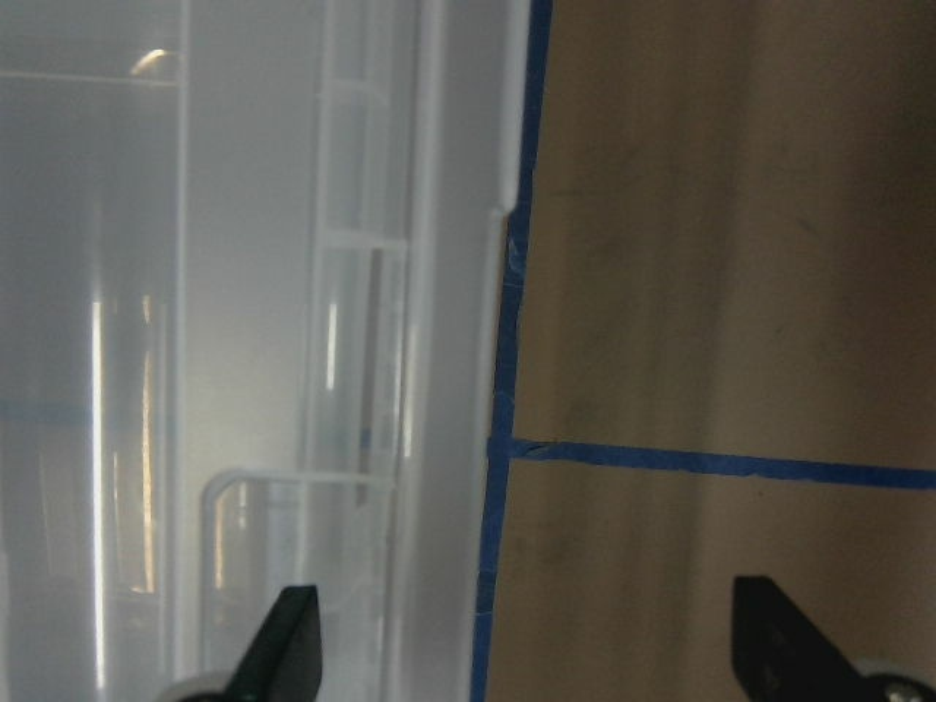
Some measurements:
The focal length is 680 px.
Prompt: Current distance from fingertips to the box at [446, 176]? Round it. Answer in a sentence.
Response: Distance from the claw tips to the box at [446, 176] is estimated at 7 inches.

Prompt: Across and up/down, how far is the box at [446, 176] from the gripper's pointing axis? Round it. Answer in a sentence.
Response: The sideways and vertical offset from the gripper's axis to the box at [446, 176] is 1 inch left and 4 inches up.

